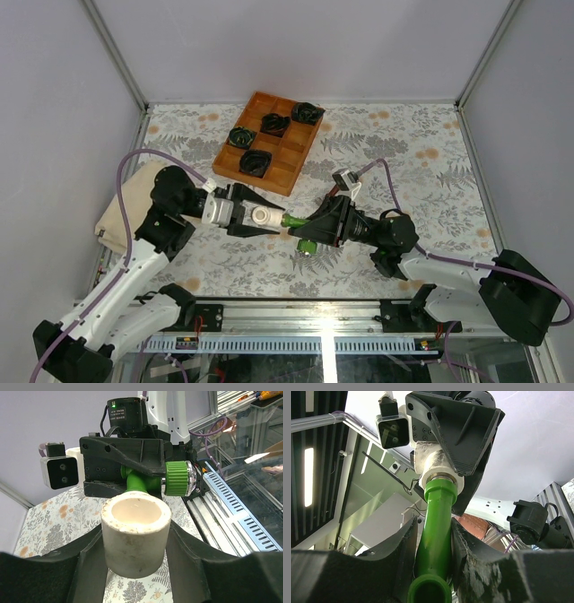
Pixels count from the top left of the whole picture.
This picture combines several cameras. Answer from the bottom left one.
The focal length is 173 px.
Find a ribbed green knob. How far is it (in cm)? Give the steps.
Location: (177, 478)
Edge pixels: (180, 496), (181, 460)
Size in pixels = sqrt((181 - 180)^2 + (496 - 460)^2) = 36 px
True size: about 3.7 cm
Distance from the camera = focal length * true size / size in pixels = 173 * 3.7 / 36 = 17.8 cm
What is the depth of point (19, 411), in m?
0.619
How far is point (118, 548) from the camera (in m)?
0.080
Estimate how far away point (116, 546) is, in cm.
8.1
